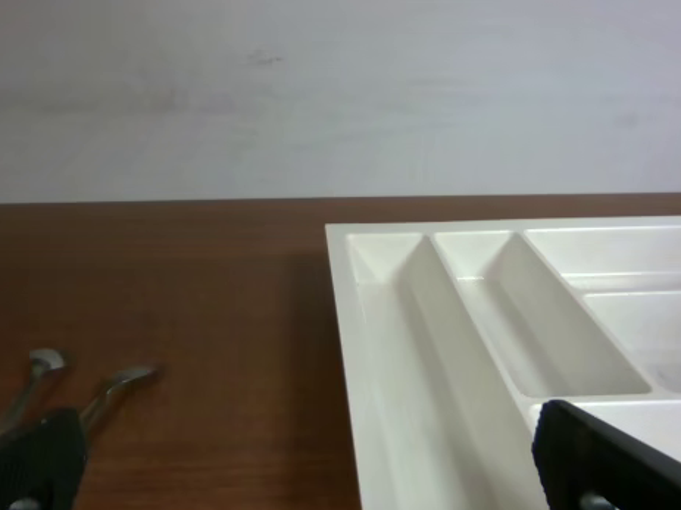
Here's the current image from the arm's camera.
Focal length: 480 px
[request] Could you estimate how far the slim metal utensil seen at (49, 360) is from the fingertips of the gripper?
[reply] Approximately 32.6 centimeters
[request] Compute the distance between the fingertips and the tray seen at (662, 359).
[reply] Approximately 37.3 centimeters
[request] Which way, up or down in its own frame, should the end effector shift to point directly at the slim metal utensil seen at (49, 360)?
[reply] Down
